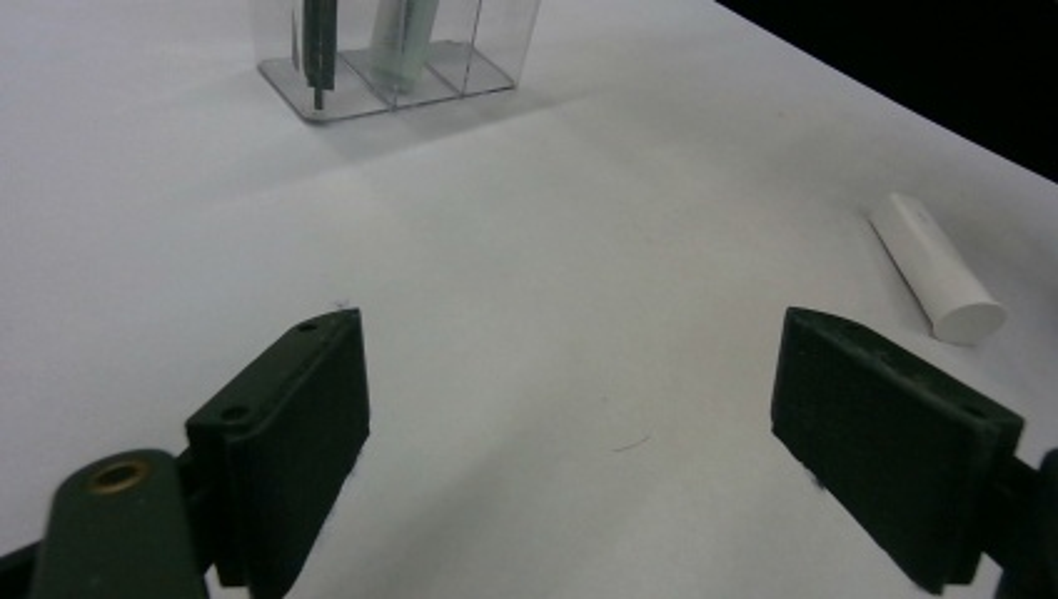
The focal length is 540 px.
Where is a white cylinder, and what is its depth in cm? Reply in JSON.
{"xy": [964, 310], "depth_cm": 23.7}
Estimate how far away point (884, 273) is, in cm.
27.9
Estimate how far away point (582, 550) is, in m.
0.146
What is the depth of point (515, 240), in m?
0.224
